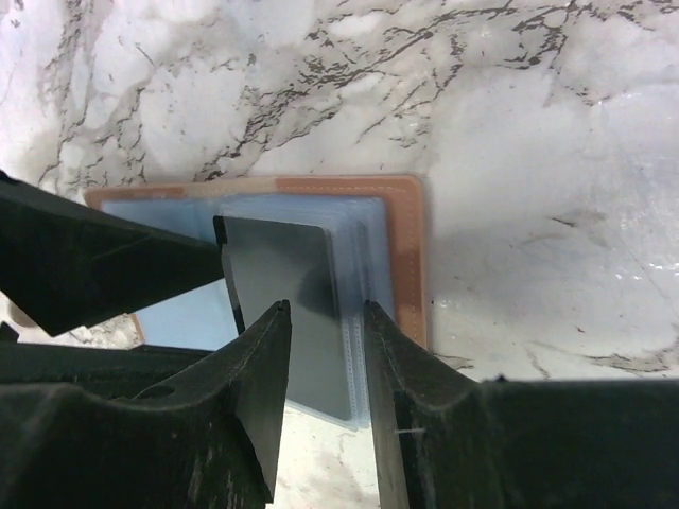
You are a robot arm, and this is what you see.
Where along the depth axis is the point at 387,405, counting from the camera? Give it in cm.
8.2 cm
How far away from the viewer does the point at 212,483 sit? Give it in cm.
6.6 cm
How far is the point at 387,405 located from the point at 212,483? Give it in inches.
1.4 in
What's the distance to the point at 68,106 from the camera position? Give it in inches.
8.2 in
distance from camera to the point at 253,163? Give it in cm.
17.1 cm
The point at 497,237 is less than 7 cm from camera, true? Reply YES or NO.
NO
